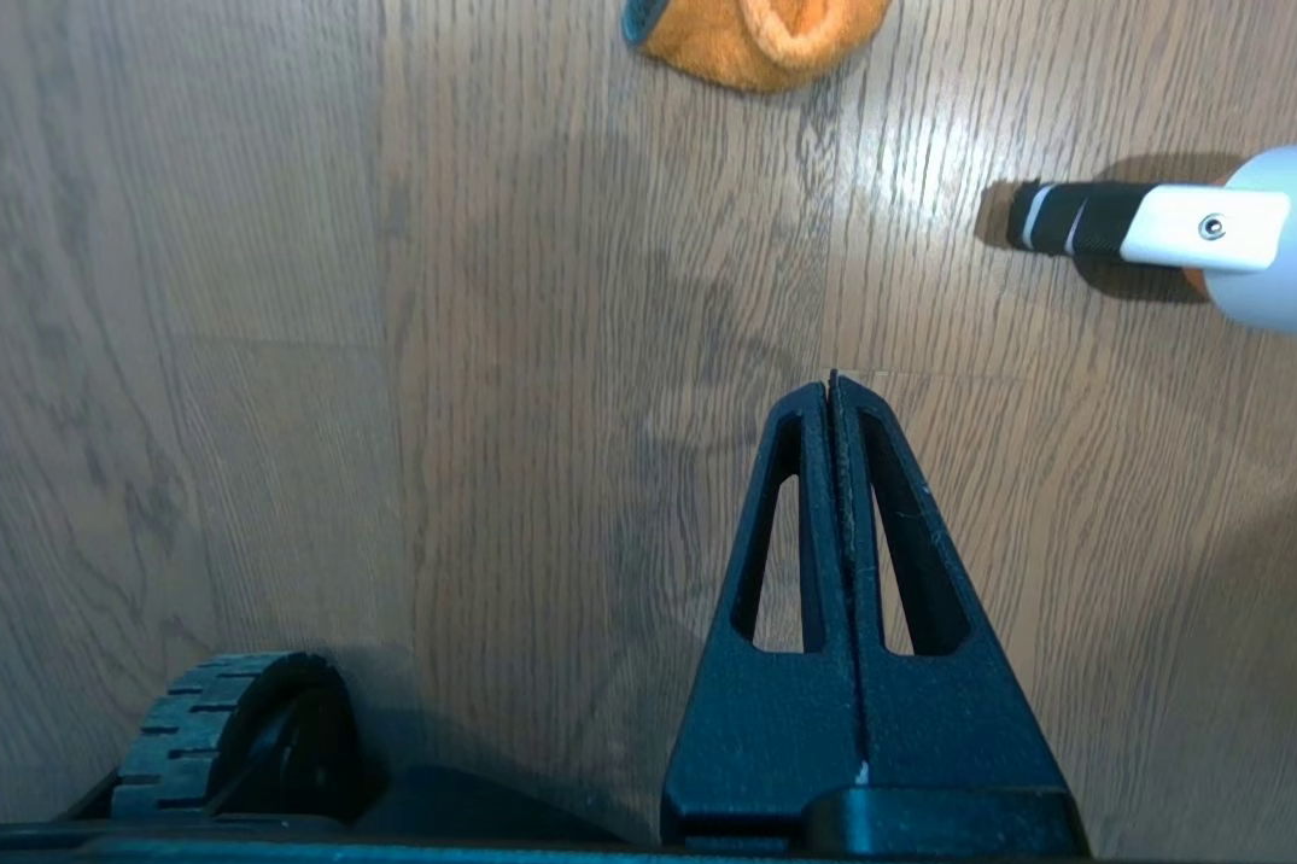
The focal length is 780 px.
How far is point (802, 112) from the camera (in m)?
0.411
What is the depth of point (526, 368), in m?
0.454
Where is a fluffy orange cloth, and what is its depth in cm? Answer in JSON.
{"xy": [748, 44], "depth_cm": 36.8}
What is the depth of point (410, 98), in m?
0.412
